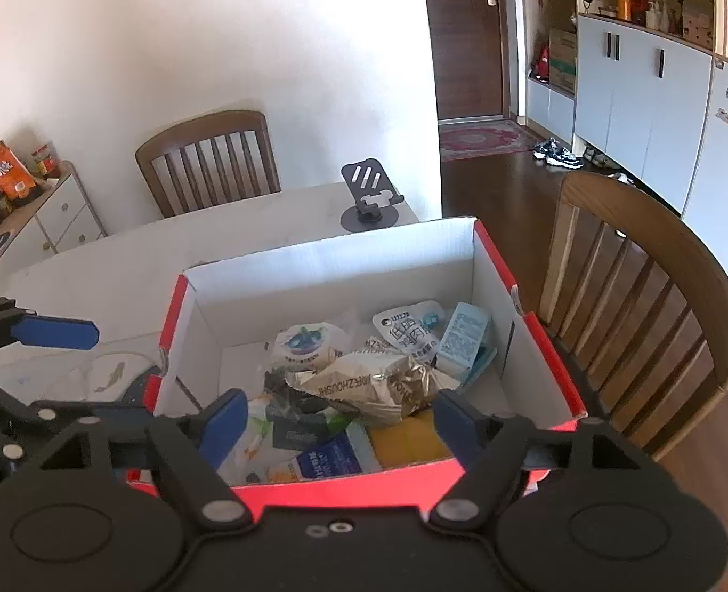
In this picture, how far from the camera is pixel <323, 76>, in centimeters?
107.5 centimetres from the camera.
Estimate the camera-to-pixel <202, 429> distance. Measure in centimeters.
I'd say 10.0 centimetres.
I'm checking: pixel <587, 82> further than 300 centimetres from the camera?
Nope
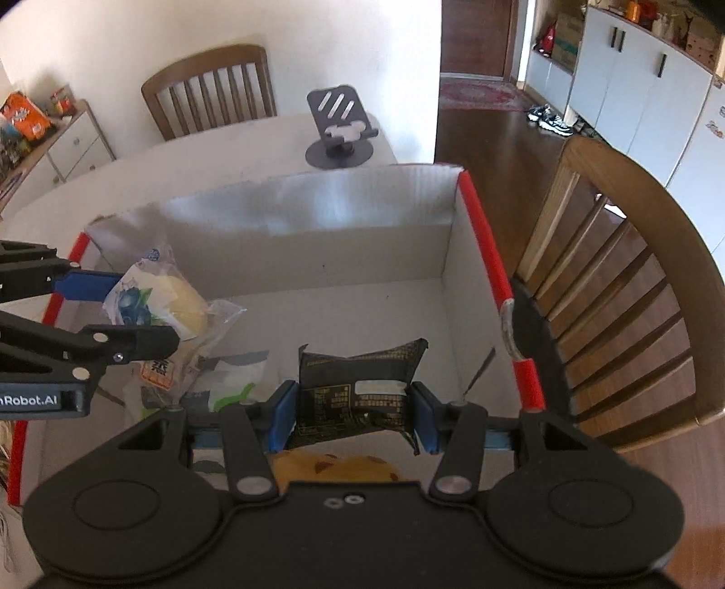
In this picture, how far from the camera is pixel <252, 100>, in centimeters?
90.2 centimetres from the camera.
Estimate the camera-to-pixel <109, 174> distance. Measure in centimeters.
I'd say 43.5 centimetres.
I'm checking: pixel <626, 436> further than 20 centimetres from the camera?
Yep
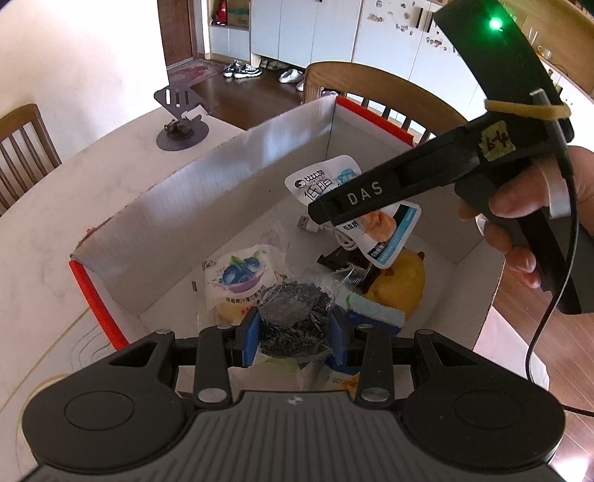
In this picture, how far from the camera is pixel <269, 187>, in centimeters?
26.9 centimetres from the camera.
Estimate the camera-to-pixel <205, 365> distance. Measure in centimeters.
I'd say 7.3 centimetres.
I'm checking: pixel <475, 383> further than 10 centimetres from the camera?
Nope
